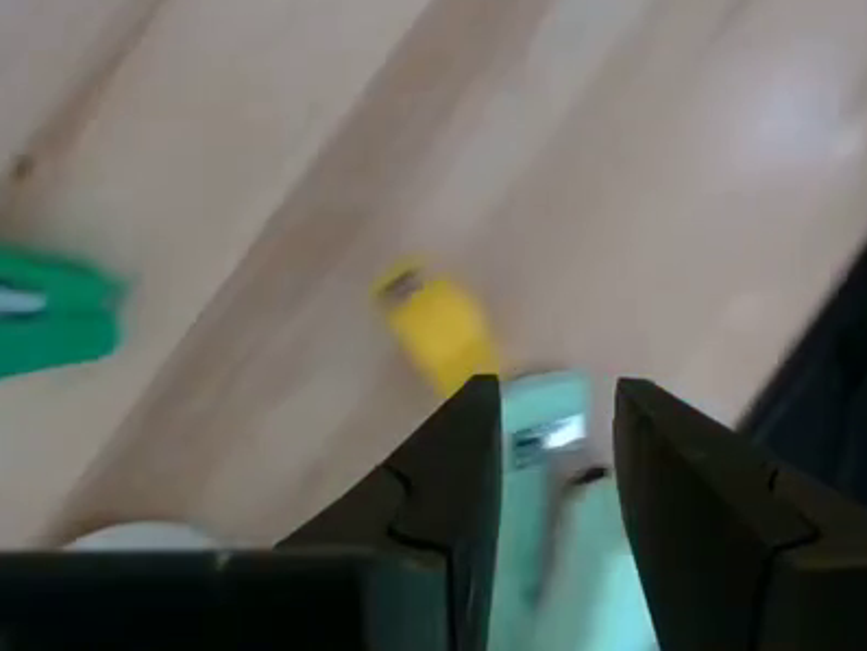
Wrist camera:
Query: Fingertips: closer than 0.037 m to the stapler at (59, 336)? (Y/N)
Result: N
